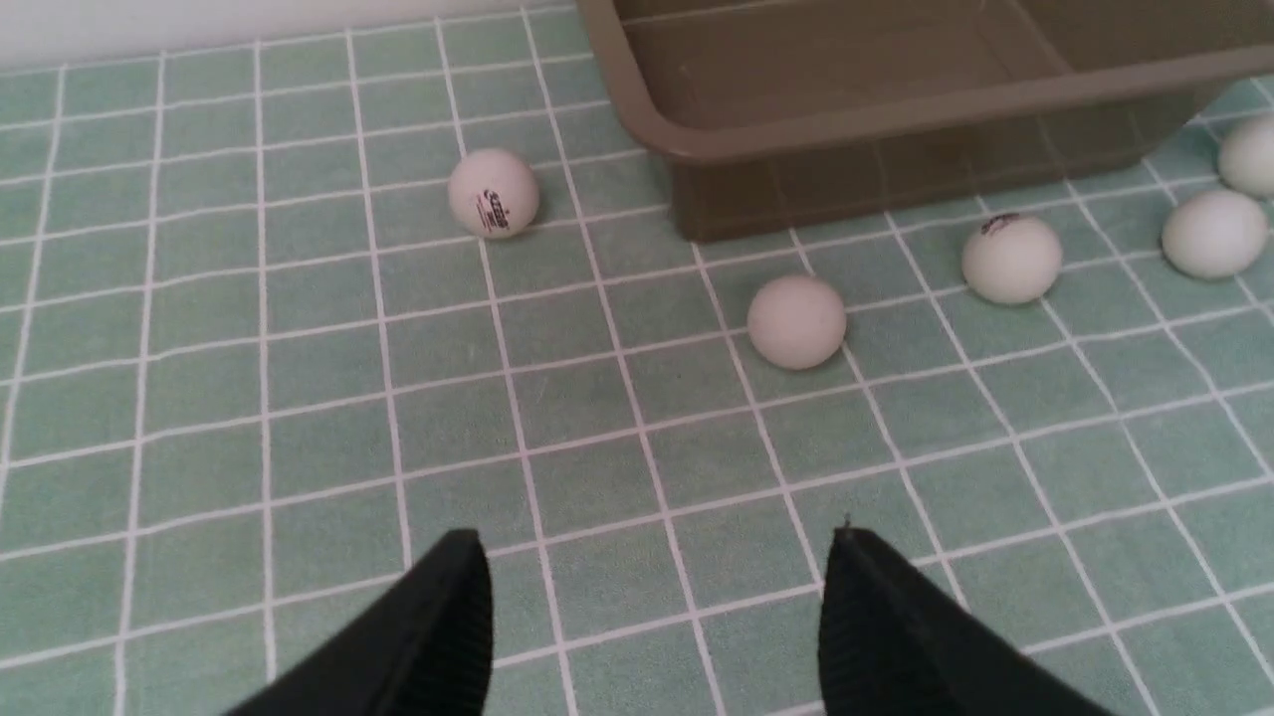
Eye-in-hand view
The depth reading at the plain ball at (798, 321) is 355 mm.
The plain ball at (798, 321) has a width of 39 mm.
